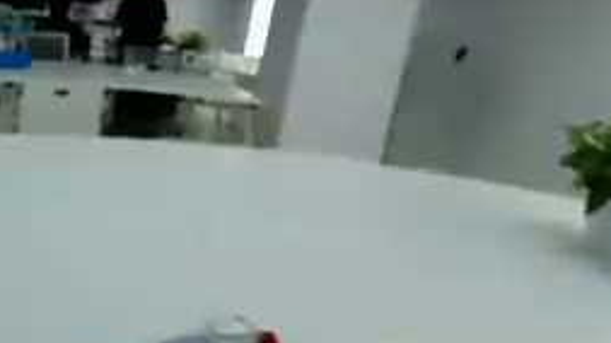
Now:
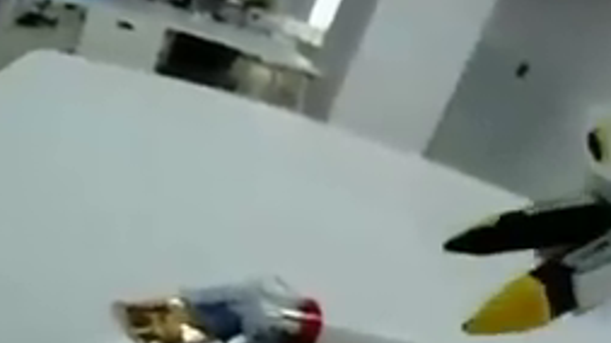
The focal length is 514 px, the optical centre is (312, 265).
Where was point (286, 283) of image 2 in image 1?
[246, 320]
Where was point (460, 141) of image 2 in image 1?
[412, 140]
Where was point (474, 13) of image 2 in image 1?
[401, 11]
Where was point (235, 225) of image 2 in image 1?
[189, 272]
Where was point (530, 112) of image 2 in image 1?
[475, 96]
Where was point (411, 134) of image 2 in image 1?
[364, 144]
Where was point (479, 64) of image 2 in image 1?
[417, 59]
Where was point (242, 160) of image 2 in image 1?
[190, 205]
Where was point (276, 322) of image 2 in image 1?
out of view
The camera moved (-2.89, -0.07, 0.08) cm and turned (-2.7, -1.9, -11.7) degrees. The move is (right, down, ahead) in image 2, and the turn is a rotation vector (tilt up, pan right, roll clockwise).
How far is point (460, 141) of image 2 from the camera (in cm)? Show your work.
In image 1: (412, 140)
Lens distortion: too large to triangulate
Depth by eye ≈ 349.8 cm
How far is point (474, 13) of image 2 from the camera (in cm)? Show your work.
In image 1: (401, 11)
Lens distortion: too large to triangulate
Depth by eye ≈ 263.1 cm
